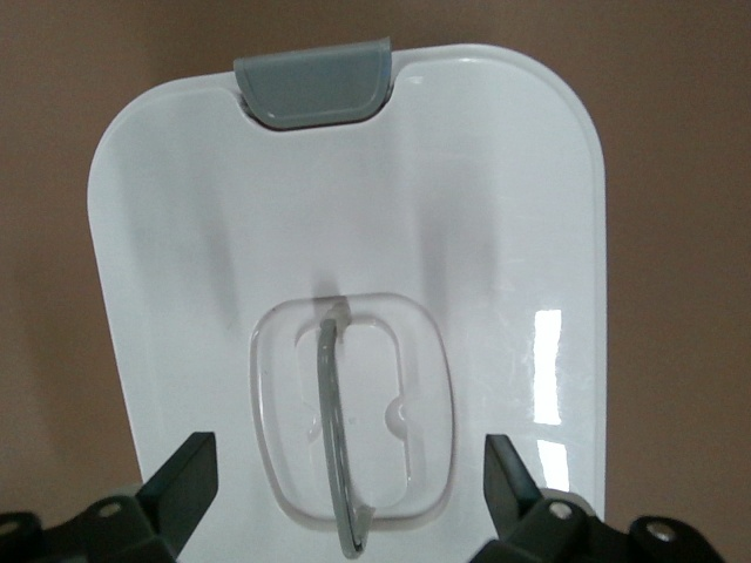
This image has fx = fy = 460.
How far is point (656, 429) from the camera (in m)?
0.364
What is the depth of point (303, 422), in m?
0.222
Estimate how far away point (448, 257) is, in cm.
19.7
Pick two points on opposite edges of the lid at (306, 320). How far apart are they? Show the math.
True size: about 23.2 cm
Endpoints: (114, 345), (604, 284)
Apparent size = sqrt((604 - 114)^2 + (345 - 284)^2) = 494 px
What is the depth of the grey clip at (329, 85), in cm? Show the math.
True size: about 6.0 cm
Endpoints: (245, 97), (390, 77)
Apparent size = sqrt((390 - 245)^2 + (97 - 77)^2) = 146 px
Depth = focal length * true size / apparent size = 460 * 6.0 / 146 = 18.9 cm
